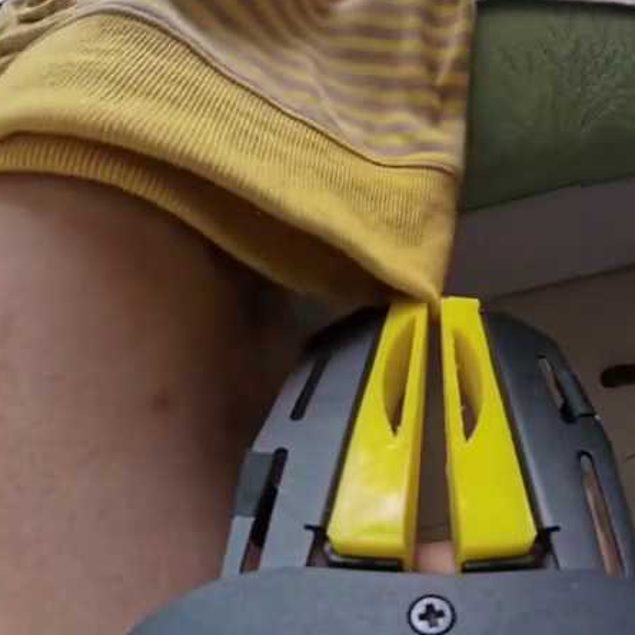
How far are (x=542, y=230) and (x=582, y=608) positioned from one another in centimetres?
60.1

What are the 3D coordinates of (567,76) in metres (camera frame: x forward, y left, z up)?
(0.223, -0.171, 0.183)

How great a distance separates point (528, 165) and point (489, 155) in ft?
0.121

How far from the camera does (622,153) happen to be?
0.247 meters

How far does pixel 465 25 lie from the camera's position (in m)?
0.211

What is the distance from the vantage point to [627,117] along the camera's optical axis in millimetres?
226

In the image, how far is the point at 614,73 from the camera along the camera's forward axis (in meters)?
0.212

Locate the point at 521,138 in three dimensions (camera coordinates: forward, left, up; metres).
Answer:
(0.254, -0.145, 0.137)

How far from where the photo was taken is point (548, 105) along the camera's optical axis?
0.236m

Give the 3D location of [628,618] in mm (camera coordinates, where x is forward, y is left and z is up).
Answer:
(33, -37, -42)

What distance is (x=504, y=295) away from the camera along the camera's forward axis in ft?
2.326

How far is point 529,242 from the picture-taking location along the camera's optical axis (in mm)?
553

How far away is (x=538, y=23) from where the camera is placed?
211 millimetres

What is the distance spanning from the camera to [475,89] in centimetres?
23.0
